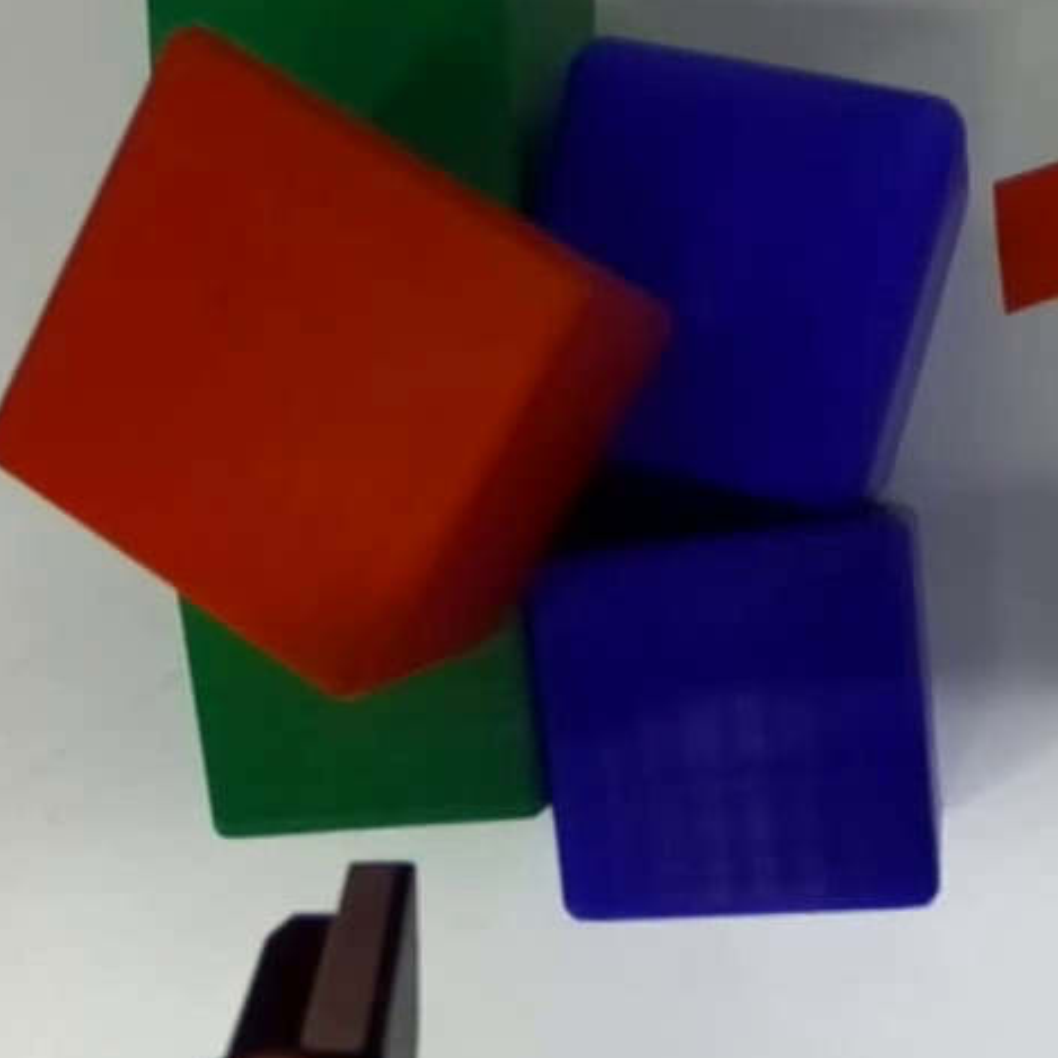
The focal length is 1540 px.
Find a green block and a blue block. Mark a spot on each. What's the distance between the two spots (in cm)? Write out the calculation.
Green block: at (418, 16), depth ~ 19.3 cm
Blue block: at (747, 186), depth ~ 18.6 cm
Difference in the image plane ~ 4.7 cm
Depth difference = 19.3 - 18.6 = 0.7 cm
Total distance = sqrt(difference in the image plane**2 + depth difference**2) = sqrt(4.7**2 + 0.7**2) = 4.8 cm
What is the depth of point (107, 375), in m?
0.159
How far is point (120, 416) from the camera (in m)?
0.159
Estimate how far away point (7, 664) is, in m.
0.283
